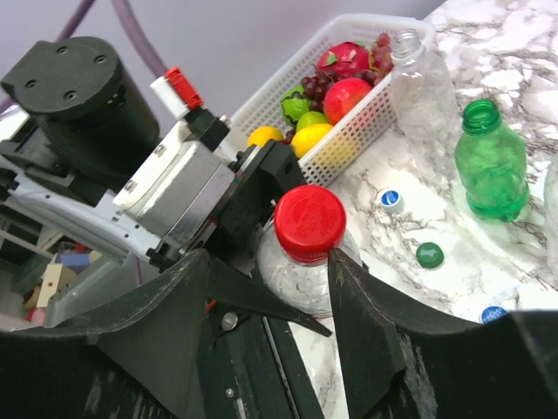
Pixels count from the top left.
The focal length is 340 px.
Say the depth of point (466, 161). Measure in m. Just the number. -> 0.333
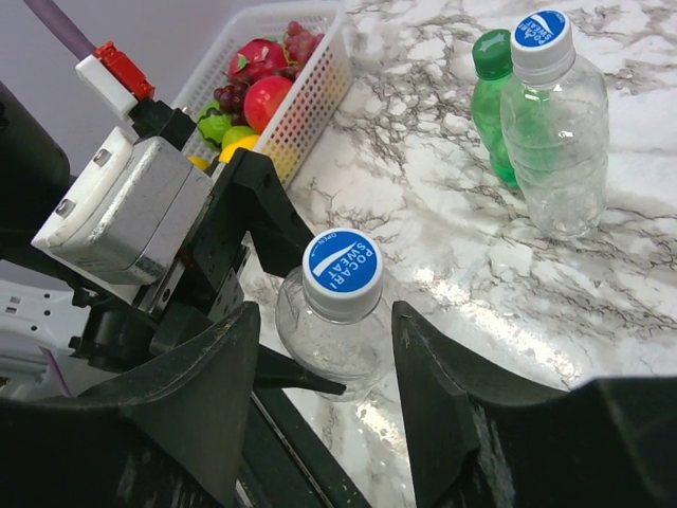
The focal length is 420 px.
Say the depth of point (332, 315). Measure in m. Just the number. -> 0.157
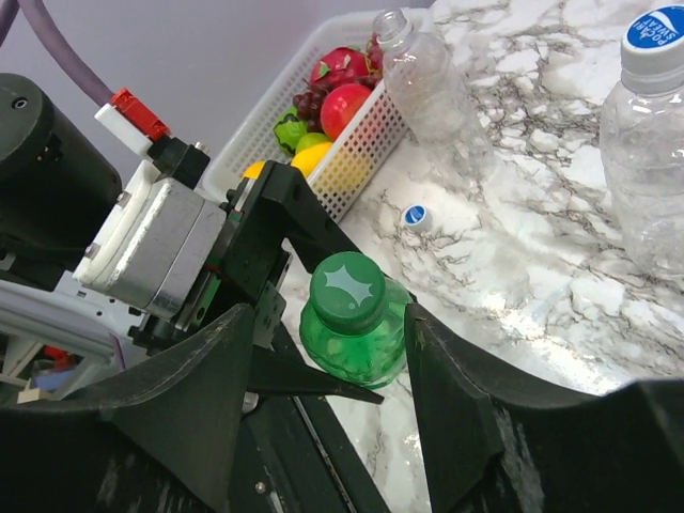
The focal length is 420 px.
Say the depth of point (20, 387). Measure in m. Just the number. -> 2.129
